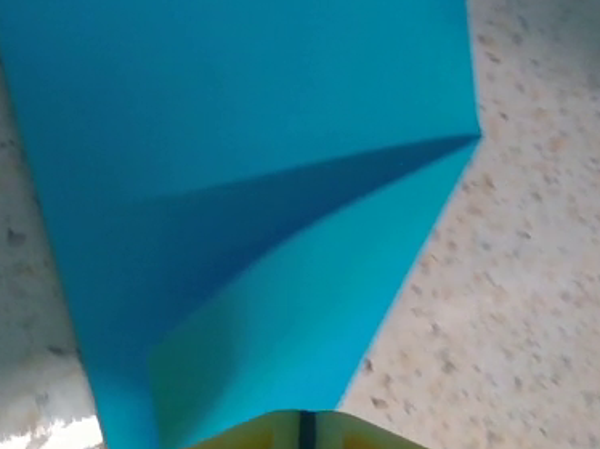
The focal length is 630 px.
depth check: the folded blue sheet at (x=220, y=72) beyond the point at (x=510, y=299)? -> no
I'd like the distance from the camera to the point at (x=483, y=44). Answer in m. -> Depth: 0.142 meters.
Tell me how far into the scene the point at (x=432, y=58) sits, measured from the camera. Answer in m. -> It's about 0.136 meters away.
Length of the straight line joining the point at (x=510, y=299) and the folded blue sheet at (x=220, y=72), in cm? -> My estimate is 9.6 centimeters.
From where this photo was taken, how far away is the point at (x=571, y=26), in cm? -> 15.4 centimeters or so.
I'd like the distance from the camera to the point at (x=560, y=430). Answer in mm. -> Close to 180 millimeters.
